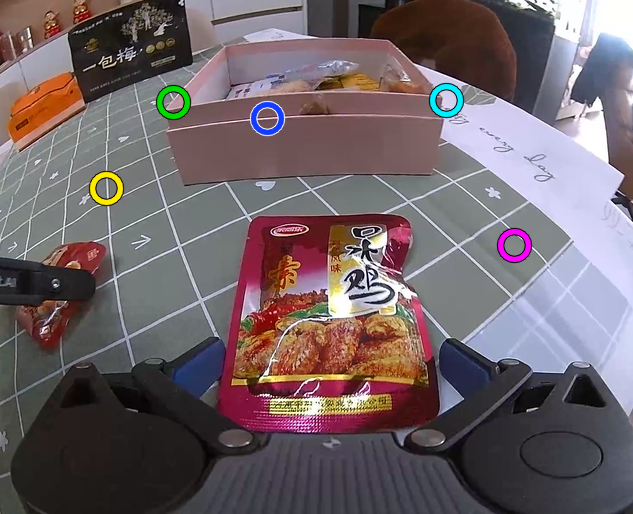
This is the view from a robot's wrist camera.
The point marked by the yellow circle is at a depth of 10.2 inches.
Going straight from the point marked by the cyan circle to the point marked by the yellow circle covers 15.2 inches.
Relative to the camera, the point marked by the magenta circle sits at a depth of 7.6 inches.
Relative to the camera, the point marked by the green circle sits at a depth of 8.2 inches.
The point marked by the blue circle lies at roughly 8.2 inches from the camera.
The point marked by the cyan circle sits 13.5 inches from the camera.
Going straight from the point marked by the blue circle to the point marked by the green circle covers 3.0 inches.
